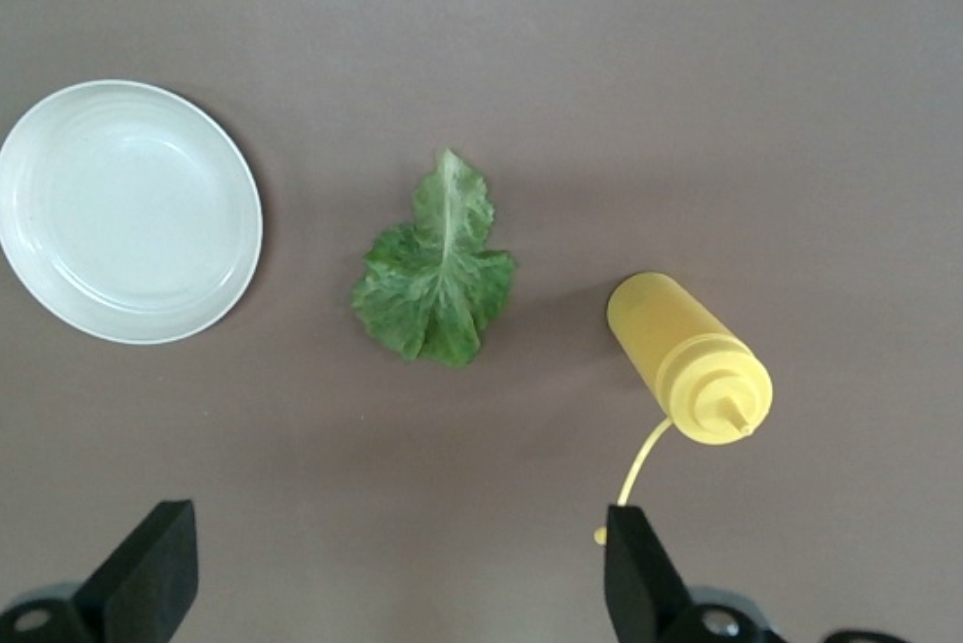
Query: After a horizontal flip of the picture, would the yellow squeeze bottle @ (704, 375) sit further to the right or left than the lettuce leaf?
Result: left
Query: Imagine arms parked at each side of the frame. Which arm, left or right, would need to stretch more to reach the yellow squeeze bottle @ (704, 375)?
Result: left
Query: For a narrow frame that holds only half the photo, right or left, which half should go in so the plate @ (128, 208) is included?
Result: left
